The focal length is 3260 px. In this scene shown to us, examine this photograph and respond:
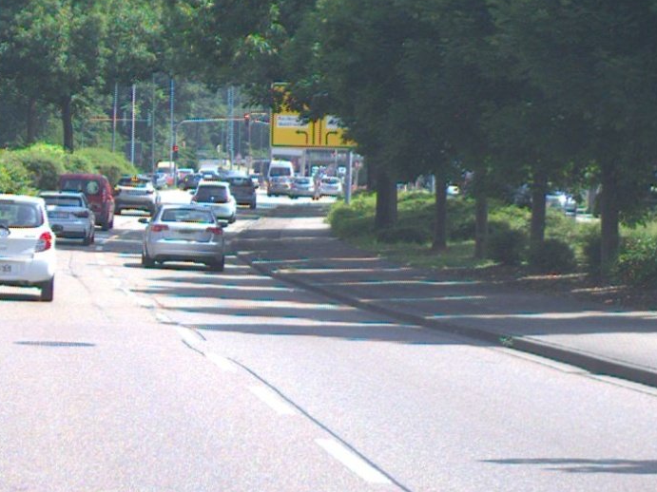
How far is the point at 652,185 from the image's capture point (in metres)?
59.2

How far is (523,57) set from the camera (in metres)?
46.6

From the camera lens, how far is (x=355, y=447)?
20159 millimetres

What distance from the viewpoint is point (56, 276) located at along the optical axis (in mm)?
46560

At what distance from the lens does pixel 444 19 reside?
5655cm

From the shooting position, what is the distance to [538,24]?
4007 cm

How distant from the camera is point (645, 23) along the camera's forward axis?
39336 millimetres

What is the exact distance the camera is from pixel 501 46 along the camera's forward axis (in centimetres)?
4652
